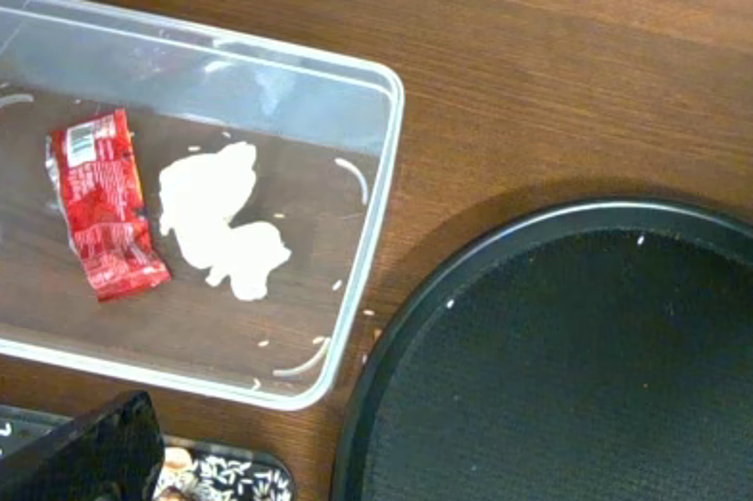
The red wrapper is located 15.0 in from the end effector's fingertips.
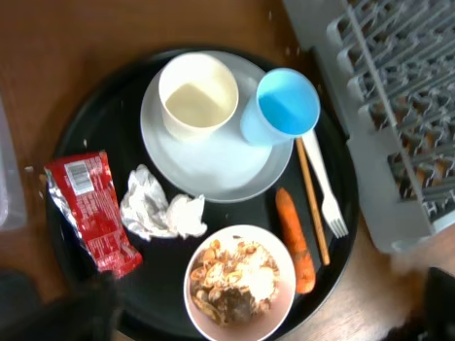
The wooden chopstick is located 13.0 in from the end effector's fingertips.
